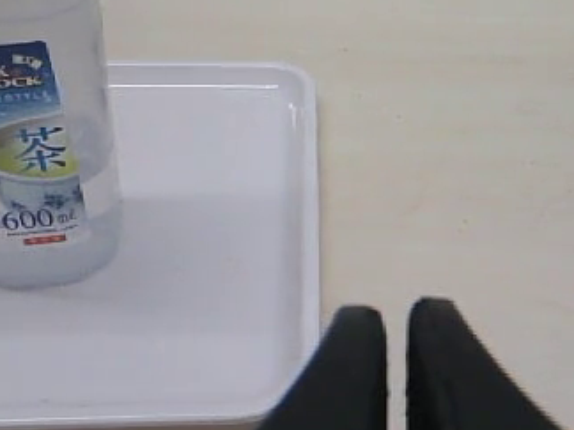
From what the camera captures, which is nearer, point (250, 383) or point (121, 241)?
point (250, 383)

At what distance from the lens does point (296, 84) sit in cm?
51.3

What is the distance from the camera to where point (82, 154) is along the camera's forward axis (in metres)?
0.353

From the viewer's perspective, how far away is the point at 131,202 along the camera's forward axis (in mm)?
439

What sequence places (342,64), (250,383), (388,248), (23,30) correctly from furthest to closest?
1. (342,64)
2. (388,248)
3. (250,383)
4. (23,30)

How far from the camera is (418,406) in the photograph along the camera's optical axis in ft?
0.329

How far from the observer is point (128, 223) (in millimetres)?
428

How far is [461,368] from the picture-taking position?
94mm

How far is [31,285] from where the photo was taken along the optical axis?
0.395 metres

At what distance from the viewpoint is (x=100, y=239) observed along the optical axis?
39.5cm

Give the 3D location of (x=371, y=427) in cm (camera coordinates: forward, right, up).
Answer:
(8.5, 0.8, -2.0)

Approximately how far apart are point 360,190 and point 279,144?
0.058 m

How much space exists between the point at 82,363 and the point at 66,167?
0.078 m

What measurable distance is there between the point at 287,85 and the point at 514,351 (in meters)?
0.224

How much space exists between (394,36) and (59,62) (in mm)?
311

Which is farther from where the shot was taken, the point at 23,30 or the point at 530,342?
the point at 530,342

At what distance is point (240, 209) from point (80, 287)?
8.5 centimetres

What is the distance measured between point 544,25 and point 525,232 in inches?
9.04

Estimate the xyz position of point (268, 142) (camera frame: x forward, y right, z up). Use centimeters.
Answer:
(47.9, -1.0, 4.0)

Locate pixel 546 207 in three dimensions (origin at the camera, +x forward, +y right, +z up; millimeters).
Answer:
(440, 133, 3)

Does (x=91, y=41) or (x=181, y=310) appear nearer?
(x=91, y=41)

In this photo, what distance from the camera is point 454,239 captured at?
1.381ft

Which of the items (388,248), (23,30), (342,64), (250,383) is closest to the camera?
(23,30)
